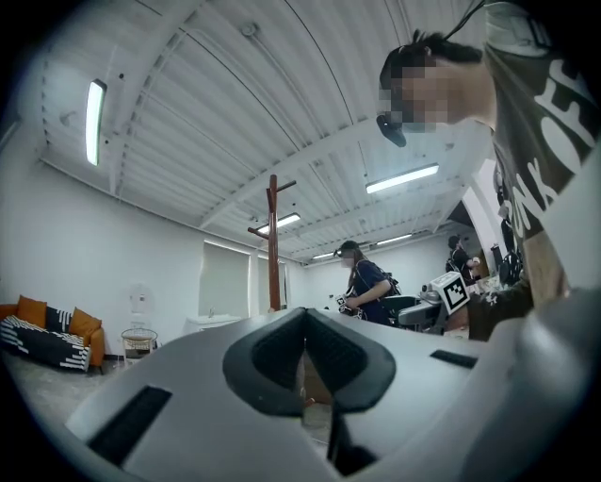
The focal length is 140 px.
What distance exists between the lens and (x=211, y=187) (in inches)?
81.32

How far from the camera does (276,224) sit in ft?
1.722

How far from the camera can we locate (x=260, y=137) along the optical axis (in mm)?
1438

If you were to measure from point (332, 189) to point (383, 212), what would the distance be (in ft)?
5.889

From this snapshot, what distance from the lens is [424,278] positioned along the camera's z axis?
12.874 ft

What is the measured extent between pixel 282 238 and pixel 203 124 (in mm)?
3215

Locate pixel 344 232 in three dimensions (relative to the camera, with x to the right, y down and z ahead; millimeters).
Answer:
(1352, -262, 4270)

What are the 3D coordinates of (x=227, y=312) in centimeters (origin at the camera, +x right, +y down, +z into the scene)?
(-184.7, 181.4, 315.1)

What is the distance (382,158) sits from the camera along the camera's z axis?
1.802 m

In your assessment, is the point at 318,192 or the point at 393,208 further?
the point at 393,208

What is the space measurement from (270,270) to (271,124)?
1.644m

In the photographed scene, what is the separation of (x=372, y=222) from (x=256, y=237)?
342.1 cm

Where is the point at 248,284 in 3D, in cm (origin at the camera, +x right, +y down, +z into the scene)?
(-157.0, 130.5, 403.4)

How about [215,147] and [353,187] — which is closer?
[215,147]

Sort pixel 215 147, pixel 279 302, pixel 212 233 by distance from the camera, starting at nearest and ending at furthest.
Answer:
1. pixel 279 302
2. pixel 215 147
3. pixel 212 233

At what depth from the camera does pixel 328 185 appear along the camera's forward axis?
2.340 meters

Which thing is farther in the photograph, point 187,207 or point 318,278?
point 318,278

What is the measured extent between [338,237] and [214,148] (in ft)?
13.275

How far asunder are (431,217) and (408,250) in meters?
1.389

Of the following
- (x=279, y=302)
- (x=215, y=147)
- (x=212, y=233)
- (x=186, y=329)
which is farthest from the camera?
(x=212, y=233)

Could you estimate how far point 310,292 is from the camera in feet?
16.961

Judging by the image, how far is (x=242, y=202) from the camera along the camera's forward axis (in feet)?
8.431

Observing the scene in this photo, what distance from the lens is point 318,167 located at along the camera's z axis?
195.6cm
